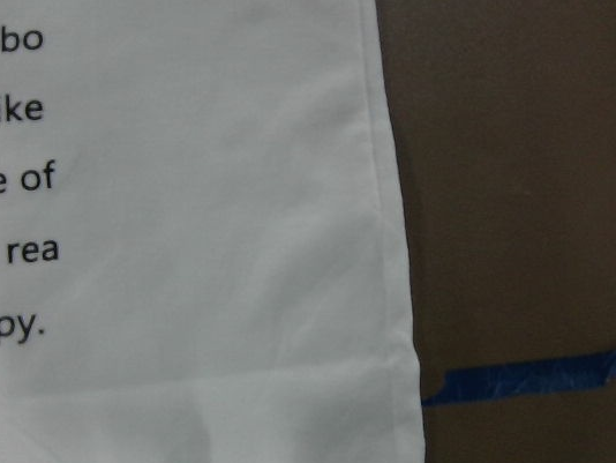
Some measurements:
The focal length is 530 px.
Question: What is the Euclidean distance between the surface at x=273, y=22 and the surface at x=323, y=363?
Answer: 10.7 cm.

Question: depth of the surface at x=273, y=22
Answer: 16.9 cm.

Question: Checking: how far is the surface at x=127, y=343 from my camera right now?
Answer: 16.5 cm.

